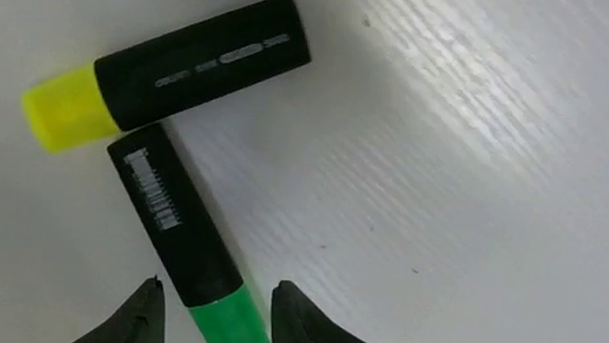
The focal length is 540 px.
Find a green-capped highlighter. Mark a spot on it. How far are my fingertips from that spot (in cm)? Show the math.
Where the fingertips would meet: at (217, 292), depth: about 14.9 cm
Green-capped highlighter: at (187, 242), depth: about 21.0 cm
Forward = object depth - fingertip depth = 21.0 - 14.9 = 6.1 cm
Right of the fingertips: about -1.3 cm
Down from the fingertips: about -1.1 cm
Total distance = sqrt(forward^2 + right^2 + down^2) = sqrt(6.1^2 + (-1.3)^2 + (-1.1)^2) = 6.3 cm
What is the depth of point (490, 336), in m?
0.22
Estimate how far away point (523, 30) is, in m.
0.17
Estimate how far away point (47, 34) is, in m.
0.20
